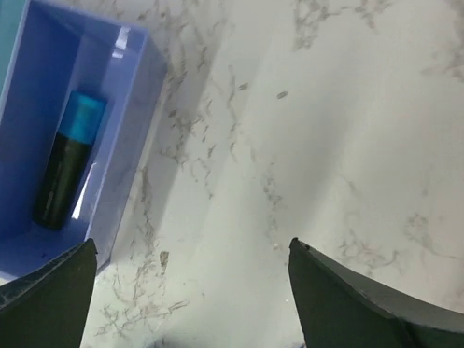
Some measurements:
In reality, the teal-capped black marker at (x=65, y=167) is 2.7 centimetres wide.
Depth-wise, of the teal-capped black marker at (x=65, y=167) and the purple-blue end bin at (x=21, y=88), the nearer is the purple-blue end bin.
The segment joining the purple-blue end bin at (x=21, y=88) and the teal-capped black marker at (x=65, y=167) has a length of 6.6 centimetres.
